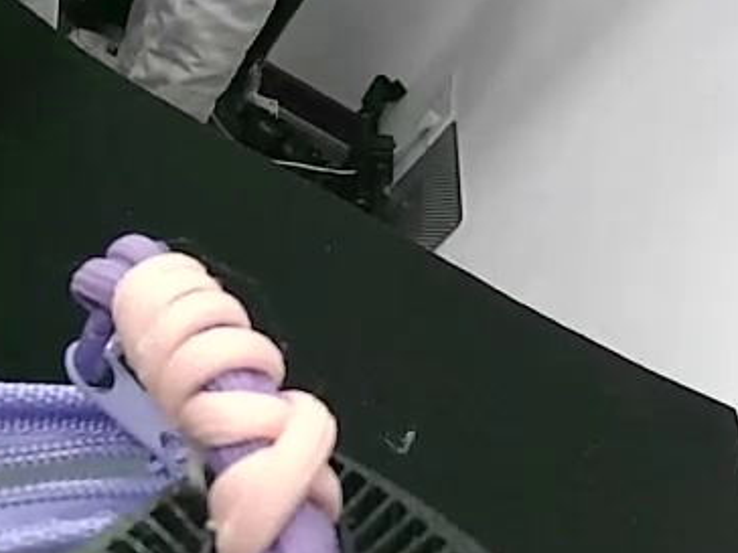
[request] Distance of point (242,537) from camera < 200 millimetres?
[reply] Yes
[request] closer to camera: point (217,438) or point (274,292)?
[reply] Point (217,438)
[request] From where the camera stands, is point (657,432) or point (165,159) closer?
[reply] Point (165,159)
